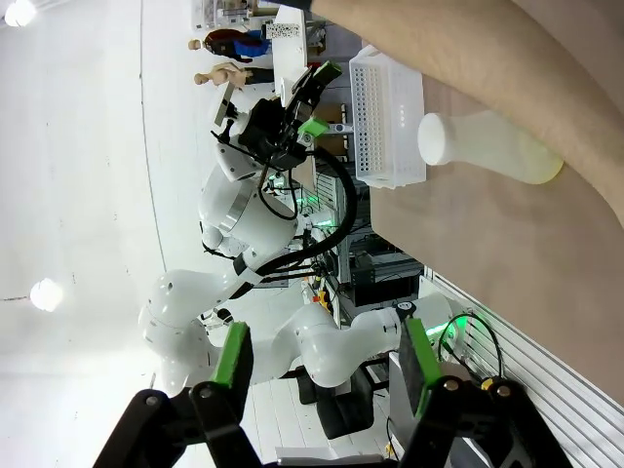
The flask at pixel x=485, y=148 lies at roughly 32.4 cm from the camera.
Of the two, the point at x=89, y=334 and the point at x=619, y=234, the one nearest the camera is the point at x=619, y=234.
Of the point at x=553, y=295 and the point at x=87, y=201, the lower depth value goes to the point at x=553, y=295.
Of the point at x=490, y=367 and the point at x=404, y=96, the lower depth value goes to the point at x=404, y=96.
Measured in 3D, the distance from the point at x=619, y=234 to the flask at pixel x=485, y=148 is 17.5 cm.
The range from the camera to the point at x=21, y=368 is 294.0 cm.
